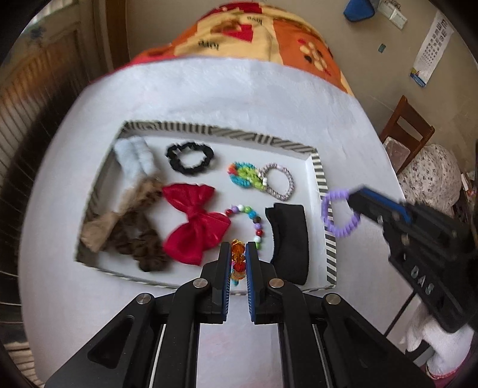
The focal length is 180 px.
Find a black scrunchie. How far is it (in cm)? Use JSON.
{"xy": [171, 154], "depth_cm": 25.4}
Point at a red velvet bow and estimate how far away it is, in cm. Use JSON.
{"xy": [205, 229], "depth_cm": 21.0}
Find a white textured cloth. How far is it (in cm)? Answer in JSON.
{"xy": [223, 100], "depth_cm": 32.1}
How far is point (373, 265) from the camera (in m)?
0.26
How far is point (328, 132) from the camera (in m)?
0.37
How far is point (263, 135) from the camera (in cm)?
27.5
